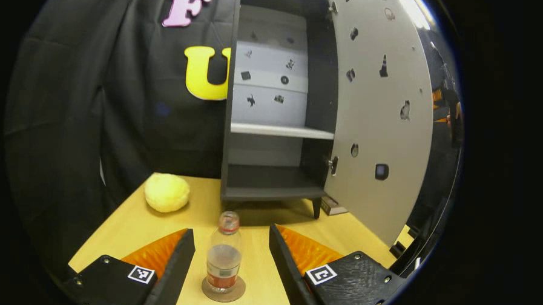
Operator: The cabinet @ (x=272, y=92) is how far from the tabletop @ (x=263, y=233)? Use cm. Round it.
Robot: 61 cm
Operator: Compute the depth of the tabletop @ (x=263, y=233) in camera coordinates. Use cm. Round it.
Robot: 55 cm
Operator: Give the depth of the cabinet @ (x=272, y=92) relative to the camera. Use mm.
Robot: 772 mm
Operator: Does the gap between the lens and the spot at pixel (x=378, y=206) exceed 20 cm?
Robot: yes
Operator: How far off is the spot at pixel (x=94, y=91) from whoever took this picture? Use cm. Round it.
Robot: 66 cm
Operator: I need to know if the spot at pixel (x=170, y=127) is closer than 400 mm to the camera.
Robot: no
